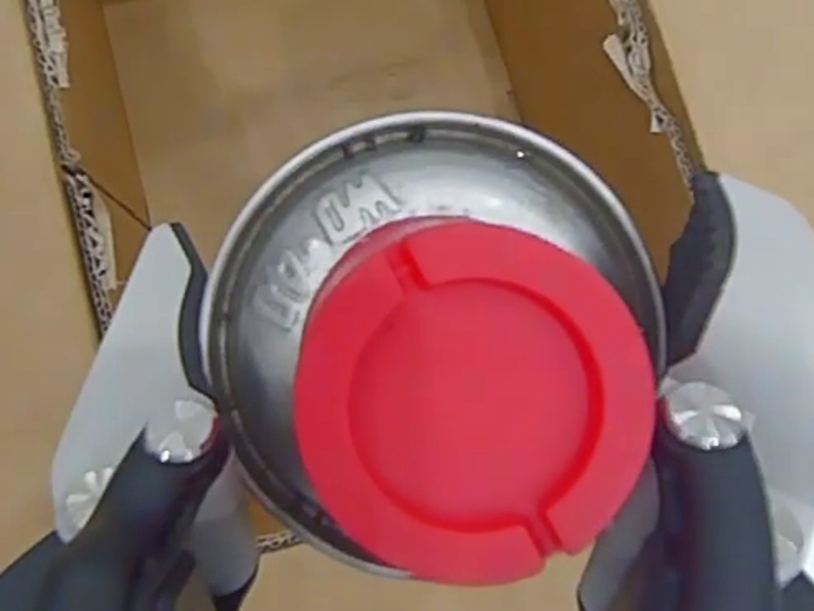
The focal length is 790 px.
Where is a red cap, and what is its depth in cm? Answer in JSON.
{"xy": [476, 382], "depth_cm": 7.2}
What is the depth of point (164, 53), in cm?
44.1
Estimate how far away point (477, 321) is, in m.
0.072
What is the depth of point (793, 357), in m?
0.086
